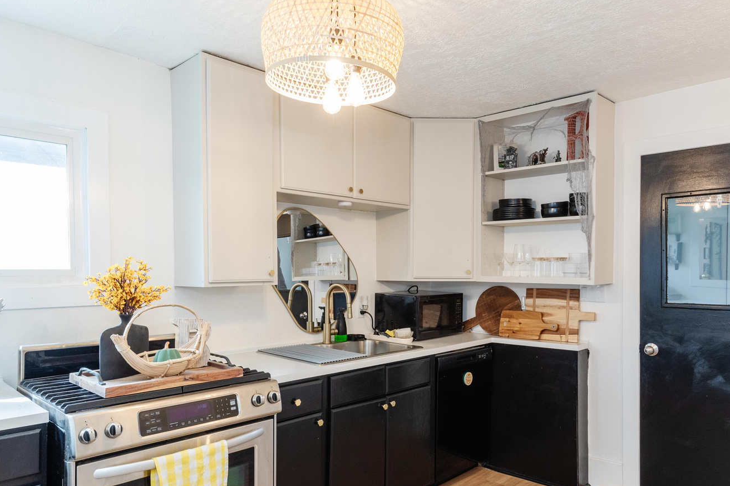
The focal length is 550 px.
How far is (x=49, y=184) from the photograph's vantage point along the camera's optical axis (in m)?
2.46

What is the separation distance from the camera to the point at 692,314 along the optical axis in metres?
3.00

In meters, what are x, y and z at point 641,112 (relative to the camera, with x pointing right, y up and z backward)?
(1.63, 0.76, -3.32)

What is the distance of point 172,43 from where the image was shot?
254 cm

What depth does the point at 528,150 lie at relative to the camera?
3.79 meters

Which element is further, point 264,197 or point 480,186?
point 480,186

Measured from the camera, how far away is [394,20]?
1.64m

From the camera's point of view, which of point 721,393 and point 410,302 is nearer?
point 721,393

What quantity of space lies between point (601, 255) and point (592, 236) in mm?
127

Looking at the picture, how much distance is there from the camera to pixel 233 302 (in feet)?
9.77

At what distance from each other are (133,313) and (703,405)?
2.94 meters

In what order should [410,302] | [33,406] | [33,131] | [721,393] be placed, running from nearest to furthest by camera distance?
[33,406] < [33,131] < [721,393] < [410,302]

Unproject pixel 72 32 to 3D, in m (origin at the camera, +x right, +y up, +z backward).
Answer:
(-1.26, 0.89, -2.44)

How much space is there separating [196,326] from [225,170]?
0.77 m

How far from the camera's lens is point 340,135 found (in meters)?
3.23

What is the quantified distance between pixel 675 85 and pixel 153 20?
2706mm

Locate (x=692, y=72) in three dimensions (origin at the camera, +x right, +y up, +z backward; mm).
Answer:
(1698, 874, -2934)

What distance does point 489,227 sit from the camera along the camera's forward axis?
3.74 meters

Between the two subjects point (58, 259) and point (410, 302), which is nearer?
point (58, 259)

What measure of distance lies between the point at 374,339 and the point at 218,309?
3.49 feet

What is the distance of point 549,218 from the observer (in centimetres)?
342

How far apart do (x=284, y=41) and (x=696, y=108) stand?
2.57m

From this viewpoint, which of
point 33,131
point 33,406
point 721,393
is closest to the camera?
point 33,406
